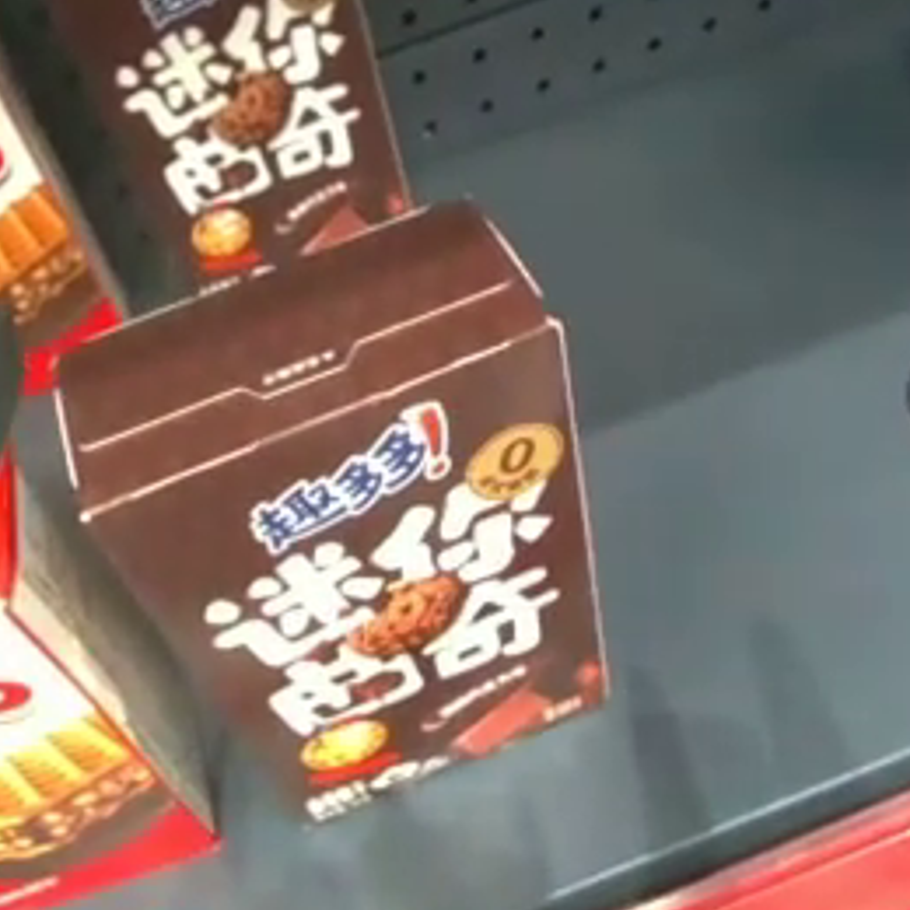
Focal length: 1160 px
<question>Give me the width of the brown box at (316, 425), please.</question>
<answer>About 0.090m</answer>
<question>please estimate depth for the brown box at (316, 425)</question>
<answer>About 0.203m</answer>
